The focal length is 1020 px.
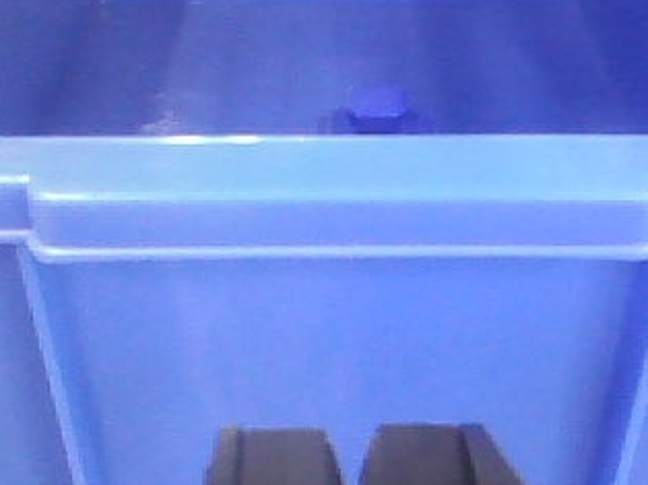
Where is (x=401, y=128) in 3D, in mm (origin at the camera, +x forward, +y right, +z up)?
(423, 32, 48)

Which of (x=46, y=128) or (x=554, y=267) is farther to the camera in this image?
(x=46, y=128)

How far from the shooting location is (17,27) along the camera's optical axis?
0.496 metres

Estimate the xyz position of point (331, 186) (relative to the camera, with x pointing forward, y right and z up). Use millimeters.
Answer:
(202, 1, 11)

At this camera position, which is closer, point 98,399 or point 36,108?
point 98,399

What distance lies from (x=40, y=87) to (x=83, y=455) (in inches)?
12.39

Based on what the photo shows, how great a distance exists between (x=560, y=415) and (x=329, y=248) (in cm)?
8.6

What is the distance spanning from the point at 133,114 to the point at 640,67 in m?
0.263

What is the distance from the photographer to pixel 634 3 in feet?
1.730

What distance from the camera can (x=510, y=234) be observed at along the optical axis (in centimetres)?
20.6

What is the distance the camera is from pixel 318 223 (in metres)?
0.204

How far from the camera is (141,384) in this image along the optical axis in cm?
24.6

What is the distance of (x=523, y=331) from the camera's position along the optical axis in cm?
23.5

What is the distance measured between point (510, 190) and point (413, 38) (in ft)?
1.377

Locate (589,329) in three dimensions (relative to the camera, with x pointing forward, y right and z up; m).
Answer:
(0.236, 0.062, -0.020)

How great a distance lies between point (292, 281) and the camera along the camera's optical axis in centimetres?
22.3

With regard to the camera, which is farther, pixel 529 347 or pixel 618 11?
pixel 618 11

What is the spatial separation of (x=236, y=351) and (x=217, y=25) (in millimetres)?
416

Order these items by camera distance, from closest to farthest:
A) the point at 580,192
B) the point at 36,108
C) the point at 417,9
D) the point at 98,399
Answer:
the point at 580,192, the point at 98,399, the point at 36,108, the point at 417,9

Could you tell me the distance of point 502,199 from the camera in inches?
7.92

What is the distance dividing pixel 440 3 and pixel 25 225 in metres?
0.481

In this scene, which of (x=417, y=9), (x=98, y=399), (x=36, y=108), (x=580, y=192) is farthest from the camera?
(x=417, y=9)

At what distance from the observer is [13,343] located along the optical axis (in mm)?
236
